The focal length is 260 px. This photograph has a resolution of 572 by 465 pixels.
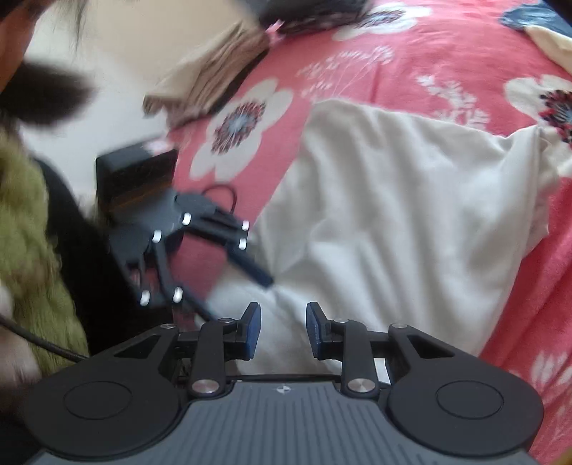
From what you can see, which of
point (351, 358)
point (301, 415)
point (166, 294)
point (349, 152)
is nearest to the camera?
point (301, 415)

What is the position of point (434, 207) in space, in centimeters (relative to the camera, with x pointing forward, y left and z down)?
(22.7, -14.3, -3.7)

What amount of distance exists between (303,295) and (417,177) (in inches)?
6.52

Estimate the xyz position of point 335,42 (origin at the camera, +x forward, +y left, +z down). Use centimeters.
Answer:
(44.9, -11.1, -43.9)

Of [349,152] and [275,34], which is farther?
[275,34]

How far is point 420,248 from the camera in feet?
0.724

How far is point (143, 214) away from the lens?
9.32 inches

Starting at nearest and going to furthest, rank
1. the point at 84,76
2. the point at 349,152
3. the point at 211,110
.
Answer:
the point at 349,152
the point at 211,110
the point at 84,76

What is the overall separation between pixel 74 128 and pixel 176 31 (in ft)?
2.843

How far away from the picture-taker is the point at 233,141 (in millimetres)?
449

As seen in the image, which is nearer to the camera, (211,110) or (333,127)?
(333,127)

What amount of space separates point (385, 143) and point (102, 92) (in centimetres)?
143.7

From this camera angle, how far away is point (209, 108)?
548 mm

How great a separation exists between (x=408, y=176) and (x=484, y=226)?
0.308ft

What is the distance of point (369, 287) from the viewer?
226 mm

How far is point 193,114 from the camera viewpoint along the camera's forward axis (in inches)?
22.04

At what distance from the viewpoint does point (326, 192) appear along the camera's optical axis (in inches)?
11.40

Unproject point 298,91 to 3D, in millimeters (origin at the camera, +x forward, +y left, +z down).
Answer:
(420, -25, -272)

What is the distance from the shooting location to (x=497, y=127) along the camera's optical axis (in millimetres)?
214

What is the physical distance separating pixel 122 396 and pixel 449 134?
1.103 feet

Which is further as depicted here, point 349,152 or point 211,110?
point 211,110

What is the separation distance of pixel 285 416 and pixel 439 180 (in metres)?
0.261

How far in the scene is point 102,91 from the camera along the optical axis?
38.37 inches
